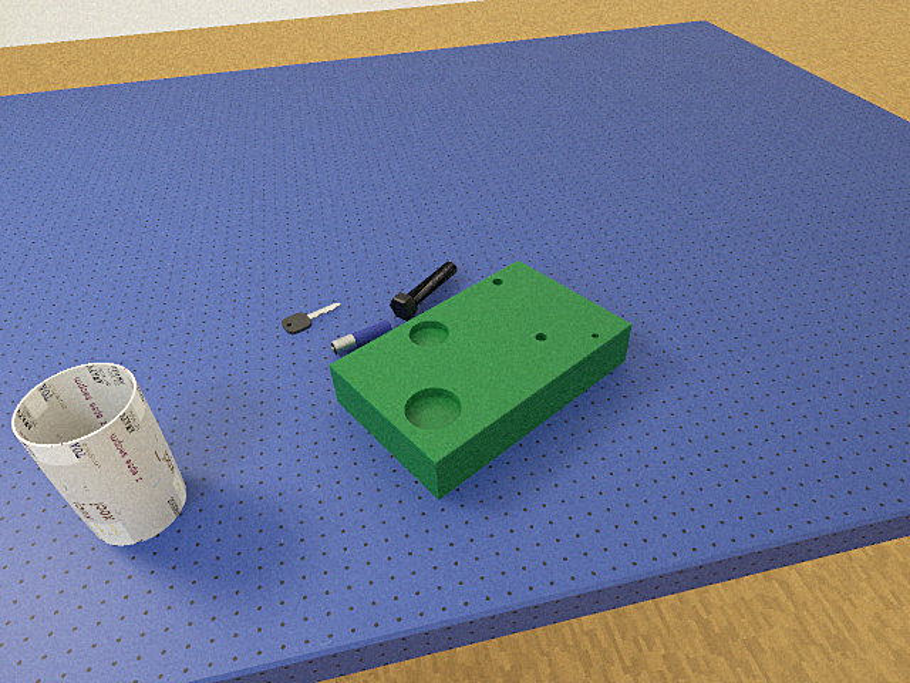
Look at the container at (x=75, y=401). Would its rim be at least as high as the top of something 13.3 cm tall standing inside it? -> no
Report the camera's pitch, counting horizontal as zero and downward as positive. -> 41 deg
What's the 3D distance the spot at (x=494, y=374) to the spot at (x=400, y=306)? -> 11.8 cm
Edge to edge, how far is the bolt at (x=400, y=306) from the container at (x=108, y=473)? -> 18.5 cm
